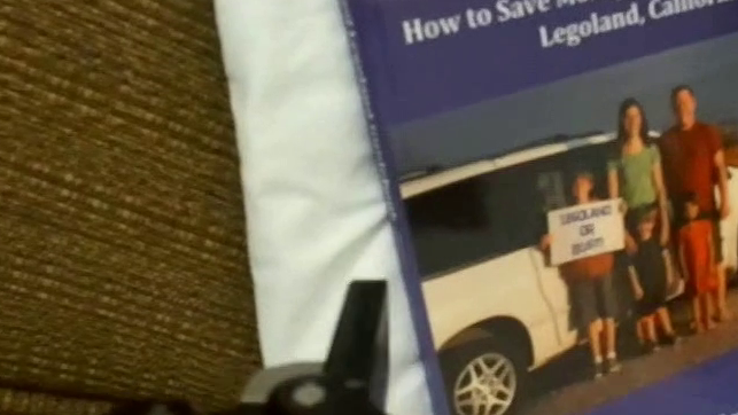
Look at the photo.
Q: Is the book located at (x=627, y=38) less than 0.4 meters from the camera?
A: Yes.
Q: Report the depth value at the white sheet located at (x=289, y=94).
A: 19.2 centimeters.
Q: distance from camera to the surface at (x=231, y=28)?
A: 19.0 centimeters.
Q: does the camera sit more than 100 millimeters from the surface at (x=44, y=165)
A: Yes.
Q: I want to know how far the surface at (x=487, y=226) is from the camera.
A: 20.8 centimeters.
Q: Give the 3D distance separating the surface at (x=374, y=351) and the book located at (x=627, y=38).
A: 12.1 centimeters.
